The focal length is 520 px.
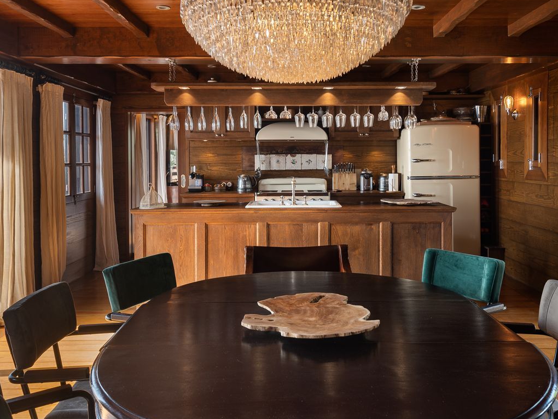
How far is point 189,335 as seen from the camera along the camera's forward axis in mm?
1930

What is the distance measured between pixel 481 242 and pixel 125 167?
4996mm

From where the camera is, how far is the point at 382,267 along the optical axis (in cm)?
485

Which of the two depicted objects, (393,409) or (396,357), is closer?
(393,409)

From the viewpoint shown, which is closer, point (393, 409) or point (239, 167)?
point (393, 409)

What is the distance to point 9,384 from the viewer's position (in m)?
3.33

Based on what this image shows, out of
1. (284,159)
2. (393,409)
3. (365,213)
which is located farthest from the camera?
(284,159)

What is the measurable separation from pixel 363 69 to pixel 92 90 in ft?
11.4

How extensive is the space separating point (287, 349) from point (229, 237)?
317 centimetres

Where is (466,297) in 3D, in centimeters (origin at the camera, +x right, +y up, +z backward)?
(97, -45, -269)

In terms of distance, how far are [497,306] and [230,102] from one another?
4.05m

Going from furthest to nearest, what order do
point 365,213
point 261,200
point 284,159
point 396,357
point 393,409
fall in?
point 284,159 → point 261,200 → point 365,213 → point 396,357 → point 393,409

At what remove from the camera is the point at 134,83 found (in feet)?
23.5

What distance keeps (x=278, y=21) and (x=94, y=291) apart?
4.48 metres

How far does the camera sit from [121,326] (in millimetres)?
2126

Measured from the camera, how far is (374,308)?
2.23 meters

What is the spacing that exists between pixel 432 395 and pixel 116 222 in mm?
6563

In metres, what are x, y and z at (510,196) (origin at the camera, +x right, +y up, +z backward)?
(2.86, 0.17, -6.27)

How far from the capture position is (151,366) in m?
1.65

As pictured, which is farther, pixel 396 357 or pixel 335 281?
pixel 335 281

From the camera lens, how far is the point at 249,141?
24.3 ft

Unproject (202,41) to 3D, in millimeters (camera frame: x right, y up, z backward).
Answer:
(-378, 840, -2524)

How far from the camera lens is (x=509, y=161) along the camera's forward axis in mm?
6207
